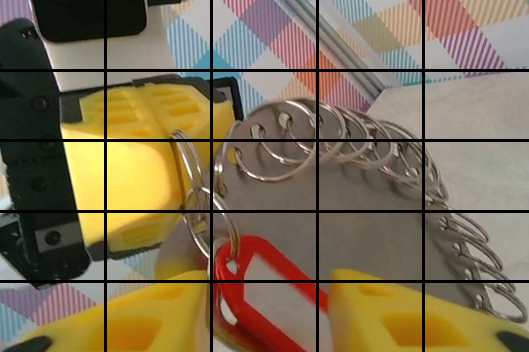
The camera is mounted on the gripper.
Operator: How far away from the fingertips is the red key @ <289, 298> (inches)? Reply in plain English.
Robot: The fingertips are 0.3 inches from the red key @ <289, 298>.
